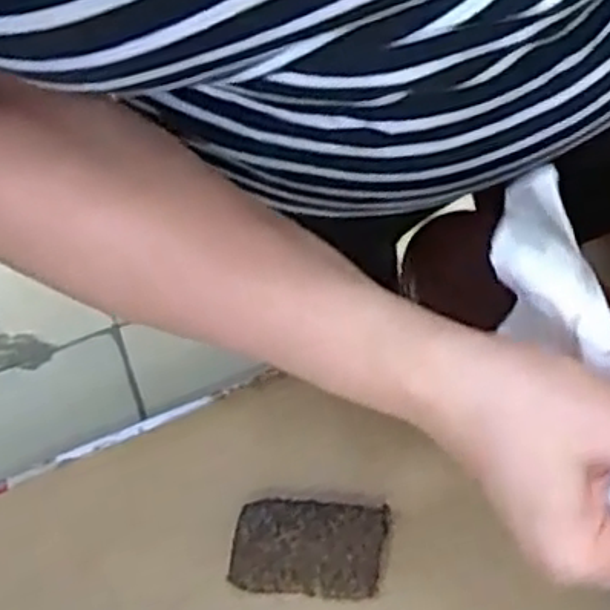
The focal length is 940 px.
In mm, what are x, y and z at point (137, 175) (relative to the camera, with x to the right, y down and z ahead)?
(-55, -44, 340)

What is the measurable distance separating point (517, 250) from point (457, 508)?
164 millimetres

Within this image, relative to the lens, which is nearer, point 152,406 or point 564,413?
point 564,413

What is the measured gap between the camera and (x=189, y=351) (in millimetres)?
1326

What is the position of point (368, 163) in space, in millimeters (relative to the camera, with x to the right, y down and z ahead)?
(27, -58, 388)

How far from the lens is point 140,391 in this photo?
51.90 inches

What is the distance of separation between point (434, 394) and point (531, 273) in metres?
0.065

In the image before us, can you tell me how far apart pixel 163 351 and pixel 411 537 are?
3.006 ft

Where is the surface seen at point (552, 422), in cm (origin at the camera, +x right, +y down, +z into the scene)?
(8.0, 3.8, 29.4)

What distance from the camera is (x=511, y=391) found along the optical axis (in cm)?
29.8

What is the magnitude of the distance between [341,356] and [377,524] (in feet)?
0.525

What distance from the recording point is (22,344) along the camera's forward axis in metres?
1.349

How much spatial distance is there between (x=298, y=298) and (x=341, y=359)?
25 mm

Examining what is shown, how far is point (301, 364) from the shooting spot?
0.326m

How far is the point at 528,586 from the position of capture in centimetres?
43.4

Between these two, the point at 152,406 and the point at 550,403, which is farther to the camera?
the point at 152,406

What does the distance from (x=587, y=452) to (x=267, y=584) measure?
0.201 meters

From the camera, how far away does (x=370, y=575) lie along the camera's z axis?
0.437 meters

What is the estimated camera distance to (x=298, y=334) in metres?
0.322

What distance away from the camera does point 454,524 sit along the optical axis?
44.8 centimetres
